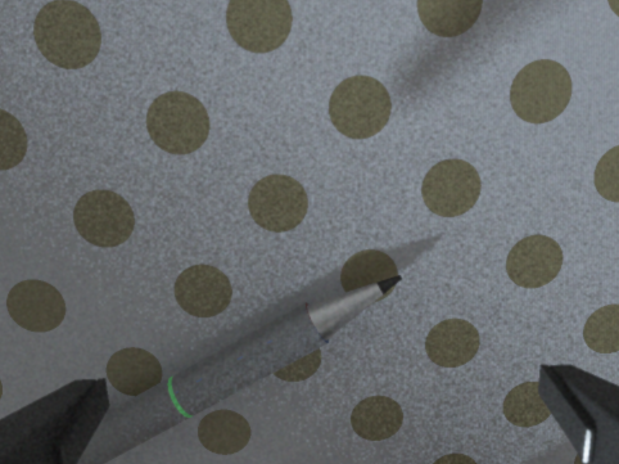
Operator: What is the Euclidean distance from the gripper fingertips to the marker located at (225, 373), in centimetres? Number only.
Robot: 5
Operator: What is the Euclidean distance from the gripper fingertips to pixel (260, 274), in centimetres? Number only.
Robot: 5
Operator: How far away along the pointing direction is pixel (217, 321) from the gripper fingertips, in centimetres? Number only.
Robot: 5
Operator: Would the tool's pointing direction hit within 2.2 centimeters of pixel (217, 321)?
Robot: No
